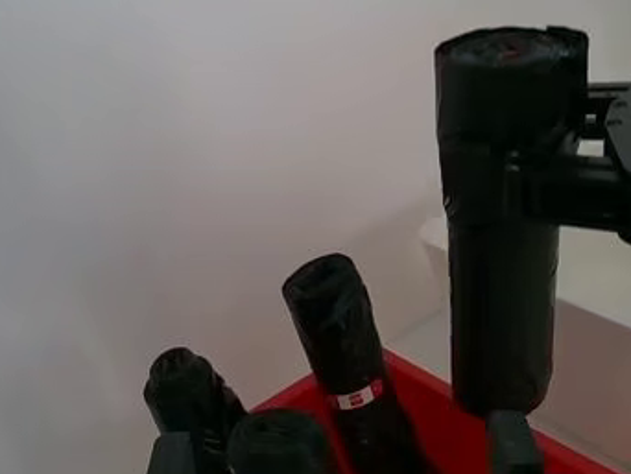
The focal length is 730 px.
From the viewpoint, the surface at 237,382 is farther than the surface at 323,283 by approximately 17.0 cm.
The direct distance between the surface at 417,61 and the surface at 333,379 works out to 29.6 cm.
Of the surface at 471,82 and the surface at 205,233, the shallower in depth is the surface at 471,82.
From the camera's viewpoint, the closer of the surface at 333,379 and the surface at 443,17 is the surface at 333,379.
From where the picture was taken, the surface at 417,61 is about 59.3 cm away.
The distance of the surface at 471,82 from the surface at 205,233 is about 33.2 cm.
